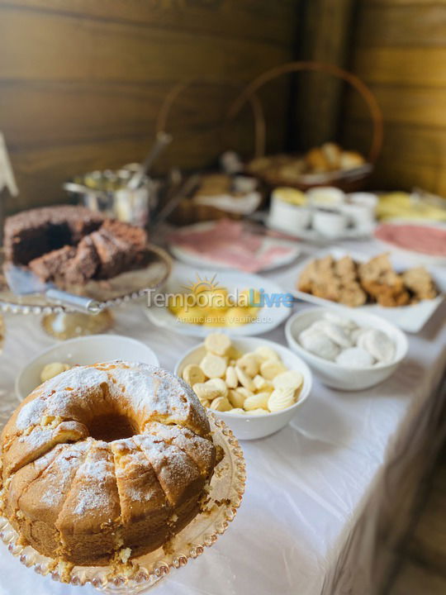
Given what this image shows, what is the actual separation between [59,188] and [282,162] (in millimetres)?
905

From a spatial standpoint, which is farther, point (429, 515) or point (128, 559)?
point (429, 515)

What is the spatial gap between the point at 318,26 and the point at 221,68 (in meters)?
0.60

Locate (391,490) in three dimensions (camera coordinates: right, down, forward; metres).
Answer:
(0.28, 0.32, 0.81)

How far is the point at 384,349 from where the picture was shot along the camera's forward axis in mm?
825

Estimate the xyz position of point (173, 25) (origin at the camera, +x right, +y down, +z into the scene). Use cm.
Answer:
(-16, -88, 156)

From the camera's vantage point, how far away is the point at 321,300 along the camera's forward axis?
1028 mm

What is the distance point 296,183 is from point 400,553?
1.17 m

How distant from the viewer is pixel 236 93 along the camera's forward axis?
6.46 ft

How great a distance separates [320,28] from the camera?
2.12 m

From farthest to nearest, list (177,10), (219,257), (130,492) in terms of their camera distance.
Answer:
(177,10)
(219,257)
(130,492)

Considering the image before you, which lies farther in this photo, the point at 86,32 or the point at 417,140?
the point at 417,140

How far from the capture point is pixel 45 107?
1.26m

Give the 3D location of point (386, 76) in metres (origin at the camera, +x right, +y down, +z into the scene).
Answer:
(0.74, -1.01, 2.19)

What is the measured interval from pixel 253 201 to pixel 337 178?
14.9 inches

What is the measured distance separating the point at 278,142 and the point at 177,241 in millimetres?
1246

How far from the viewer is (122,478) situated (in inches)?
17.3

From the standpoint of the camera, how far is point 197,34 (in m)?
1.67

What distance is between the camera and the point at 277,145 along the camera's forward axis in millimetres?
2367

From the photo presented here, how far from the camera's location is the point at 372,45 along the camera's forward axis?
2.19m

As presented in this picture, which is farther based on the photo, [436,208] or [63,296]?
[436,208]

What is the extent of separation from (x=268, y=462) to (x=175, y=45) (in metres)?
1.43

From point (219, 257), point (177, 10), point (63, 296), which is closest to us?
point (63, 296)
